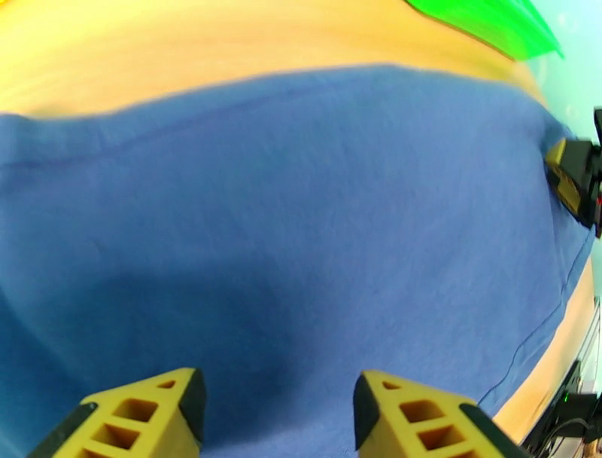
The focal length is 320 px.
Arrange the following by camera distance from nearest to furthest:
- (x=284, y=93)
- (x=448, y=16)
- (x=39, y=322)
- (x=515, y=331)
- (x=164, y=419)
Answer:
(x=164, y=419) < (x=39, y=322) < (x=284, y=93) < (x=515, y=331) < (x=448, y=16)

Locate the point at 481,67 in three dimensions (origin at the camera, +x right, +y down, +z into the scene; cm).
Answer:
(21.9, -18.1, 25.7)

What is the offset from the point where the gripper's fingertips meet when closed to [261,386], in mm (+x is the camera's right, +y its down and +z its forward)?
(-12, 18, 33)

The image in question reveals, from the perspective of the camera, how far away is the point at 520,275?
191mm

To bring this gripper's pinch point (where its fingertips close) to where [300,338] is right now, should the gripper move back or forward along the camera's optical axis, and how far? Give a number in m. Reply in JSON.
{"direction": "forward", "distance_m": 0.042}

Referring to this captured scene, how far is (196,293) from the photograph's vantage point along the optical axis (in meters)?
0.12

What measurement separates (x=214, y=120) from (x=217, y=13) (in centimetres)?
9.2

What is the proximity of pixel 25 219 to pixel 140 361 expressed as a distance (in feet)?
0.27

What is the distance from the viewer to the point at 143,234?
0.405 ft

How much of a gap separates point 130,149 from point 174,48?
0.234ft

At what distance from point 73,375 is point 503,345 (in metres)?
0.26

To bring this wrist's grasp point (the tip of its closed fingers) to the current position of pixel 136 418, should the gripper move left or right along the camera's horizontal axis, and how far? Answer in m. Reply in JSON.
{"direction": "left", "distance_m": 0.044}

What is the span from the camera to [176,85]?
0.15 m

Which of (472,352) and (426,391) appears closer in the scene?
(426,391)

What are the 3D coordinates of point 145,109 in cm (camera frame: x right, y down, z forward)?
(-6.7, -5.9, 13.3)

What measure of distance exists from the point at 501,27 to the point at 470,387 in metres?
0.37

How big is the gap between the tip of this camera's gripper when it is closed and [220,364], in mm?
43

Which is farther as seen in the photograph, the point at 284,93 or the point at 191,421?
the point at 284,93

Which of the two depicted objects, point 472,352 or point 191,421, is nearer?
point 191,421

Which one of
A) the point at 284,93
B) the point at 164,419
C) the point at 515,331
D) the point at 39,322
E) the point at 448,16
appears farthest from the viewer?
the point at 448,16

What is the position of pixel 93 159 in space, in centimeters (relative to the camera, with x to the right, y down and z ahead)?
(-8.6, -3.3, 12.1)

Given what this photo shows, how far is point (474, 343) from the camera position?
16.1 centimetres

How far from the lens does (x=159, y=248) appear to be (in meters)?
0.12

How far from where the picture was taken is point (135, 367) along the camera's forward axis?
0.11 metres

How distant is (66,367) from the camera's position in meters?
0.10

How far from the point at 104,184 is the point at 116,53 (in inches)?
3.36

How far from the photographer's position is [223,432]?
0.374 feet
